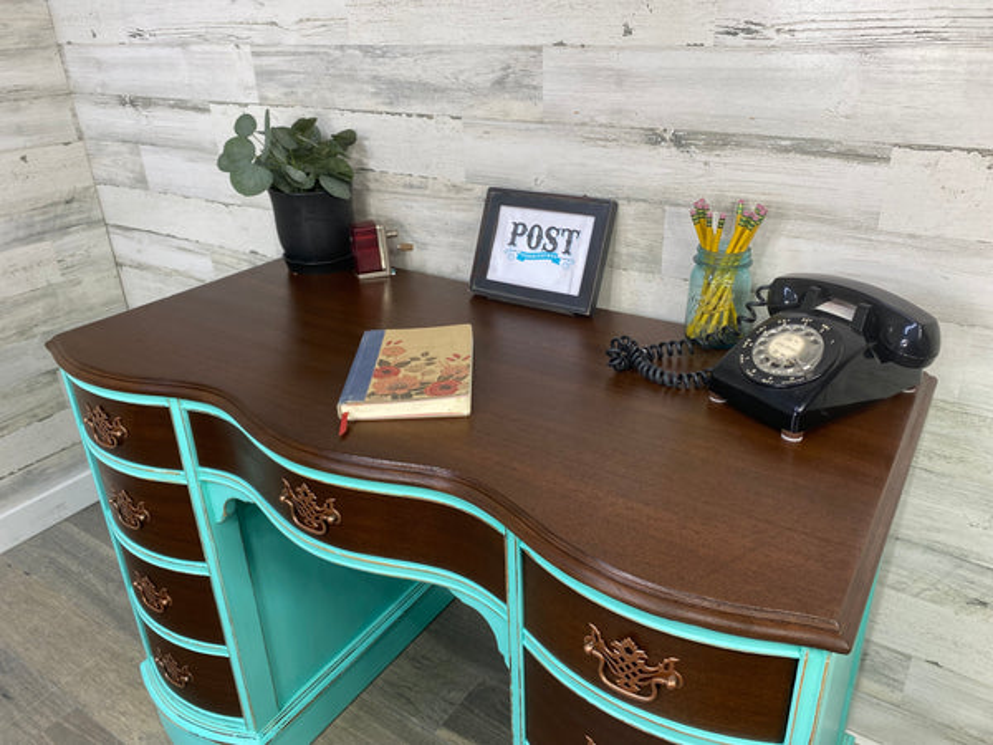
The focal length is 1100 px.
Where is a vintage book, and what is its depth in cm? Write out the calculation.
Position in the image: (409, 374)
Endpoints: (338, 399), (470, 358)
Apparent span = √((470 - 338)² + (399 - 358)²) = 138 px
True span ≈ 16.3 cm
Depth = focal length · true span / apparent span = 1100 · 16.3 / 138 = 129.9 cm
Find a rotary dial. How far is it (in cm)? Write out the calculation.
Position in the image: (786, 353)
Endpoints: (743, 370), (833, 340)
Apparent span = √((833 - 743)² + (370 - 340)²) = 95 px
True span ≈ 10.1 cm
Depth = focal length · true span / apparent span = 1100 · 10.1 / 95 = 116.9 cm
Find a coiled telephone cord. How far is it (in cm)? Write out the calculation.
Position in the image: (677, 348)
Endpoints: (616, 371), (767, 303)
Apparent span = √((767 - 616)² + (371 - 303)²) = 166 px
True span ≈ 19.7 cm
Depth = focal length · true span / apparent span = 1100 · 19.7 / 166 = 130.5 cm
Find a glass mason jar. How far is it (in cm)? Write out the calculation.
Position in the image: (719, 297)
Endpoints: (710, 346), (725, 254)
Apparent span = √((725 - 710)² + (346 - 254)²) = 93 px
True span ≈ 11.4 cm
Depth = focal length · true span / apparent span = 1100 · 11.4 / 93 = 134.8 cm
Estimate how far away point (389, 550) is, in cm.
124.9
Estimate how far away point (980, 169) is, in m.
1.217
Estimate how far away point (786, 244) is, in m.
1.365
